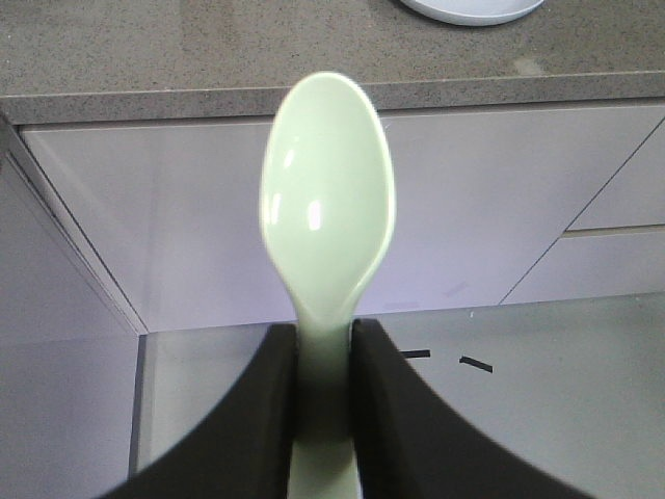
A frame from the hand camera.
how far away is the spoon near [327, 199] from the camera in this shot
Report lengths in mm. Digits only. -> 123
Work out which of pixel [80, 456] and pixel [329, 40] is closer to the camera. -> pixel [329, 40]
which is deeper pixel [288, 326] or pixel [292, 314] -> pixel [292, 314]
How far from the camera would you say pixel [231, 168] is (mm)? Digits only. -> 662
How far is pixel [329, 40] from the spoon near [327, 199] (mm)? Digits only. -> 507
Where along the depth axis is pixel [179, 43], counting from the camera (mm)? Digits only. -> 571
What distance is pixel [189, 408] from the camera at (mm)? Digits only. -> 1170
